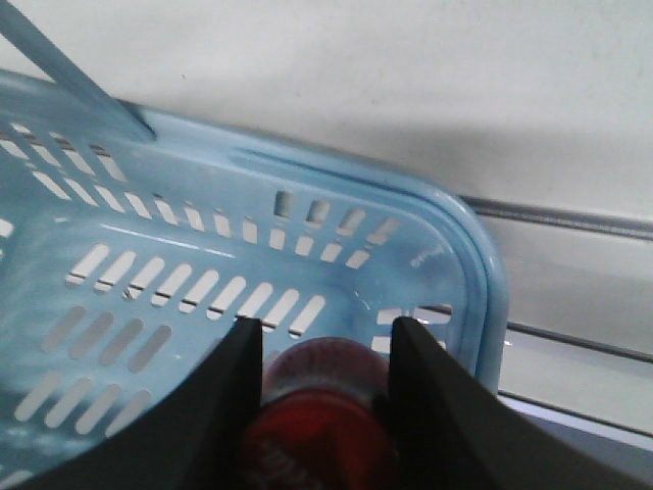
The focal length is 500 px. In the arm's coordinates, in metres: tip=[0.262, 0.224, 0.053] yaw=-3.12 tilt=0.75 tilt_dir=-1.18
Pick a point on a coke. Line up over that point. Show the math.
Coke: at (320, 423)
Where the gripper would land: (326, 352)
Gap right in the picture ≈ 0.008 m
Gap up in the picture ≈ -0.014 m
Picture right, in the arm's axes = (cos(yaw), sin(yaw)) = (cos(-3.12), sin(-3.12)) = (-1.000, -0.022)
Picture up, in the arm's axes = (-sin(yaw), cos(yaw)) = (0.022, -1.000)
Move = gap right × picture right + gap up × picture up = 0.008 × (-1.000, -0.022) + (-0.014) × (0.022, -1.000) = (-0.008, 0.014) m
Goal = tip + move = (0.262, 0.224) + (-0.008, 0.014) = (0.254, 0.238) m
Length of the move = √((-0.008)² + 0.014²) = 0.016 m
Lined up to begin with (within 0.02 m)? 0.016 < 0.02, so yes
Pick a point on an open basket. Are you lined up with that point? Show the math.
Open basket: at (449, 240)
Where the gripper would land: (326, 352)
Gap right in the picture ≈ 0.028 m
Gap up in the picture ≈ 0.040 m
Picture right, in the arm's axes = (cos(yaw), sin(yaw)) = (cos(-3.12), sin(-3.12)) = (-1.000, -0.022)
Picture up, in the arm's axes = (-sin(yaw), cos(yaw)) = (0.022, -1.000)
Move = gap right × picture right + gap up × picture up = 0.028 × (-1.000, -0.022) + 0.040 × (0.022, -1.000) = (-0.027, -0.041) m
Goal = tip + move = (0.262, 0.224) + (-0.027, -0.041) = (0.235, 0.183) m
Length of the move = √((-0.027)² + (-0.041)²) = 0.049 m
Lined up (within 0.02 m)? 0.049 ≥ 0.02, so no
